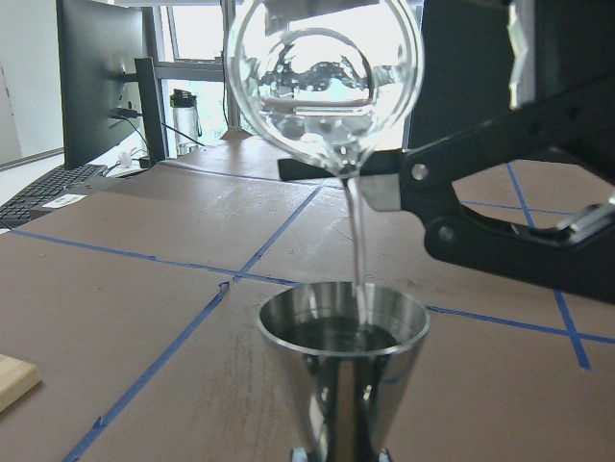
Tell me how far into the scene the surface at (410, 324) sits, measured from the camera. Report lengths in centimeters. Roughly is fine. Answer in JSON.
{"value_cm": 19}
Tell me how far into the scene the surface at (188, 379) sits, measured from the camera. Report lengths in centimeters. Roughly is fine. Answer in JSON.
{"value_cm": 41}
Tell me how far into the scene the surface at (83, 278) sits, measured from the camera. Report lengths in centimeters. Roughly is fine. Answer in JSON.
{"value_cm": 58}
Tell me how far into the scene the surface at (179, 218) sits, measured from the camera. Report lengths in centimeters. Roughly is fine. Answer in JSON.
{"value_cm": 77}
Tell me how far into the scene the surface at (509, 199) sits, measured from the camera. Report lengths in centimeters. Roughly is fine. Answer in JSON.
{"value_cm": 88}
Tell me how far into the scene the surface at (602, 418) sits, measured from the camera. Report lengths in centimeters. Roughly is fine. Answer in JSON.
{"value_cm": 38}
